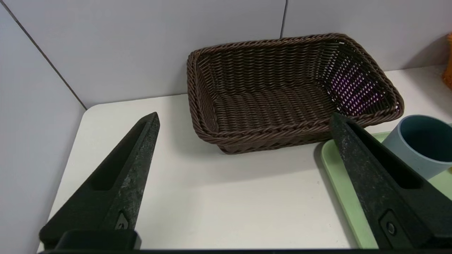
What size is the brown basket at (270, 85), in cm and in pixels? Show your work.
Physical span: about 29.6 cm
Opposite edges: (189, 103), (389, 80)
Apparent span = sqrt((389 - 189)^2 + (103 - 80)^2) = 201 px
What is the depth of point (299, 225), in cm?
31.2
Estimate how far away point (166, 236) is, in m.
0.311
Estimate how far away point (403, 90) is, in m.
0.462
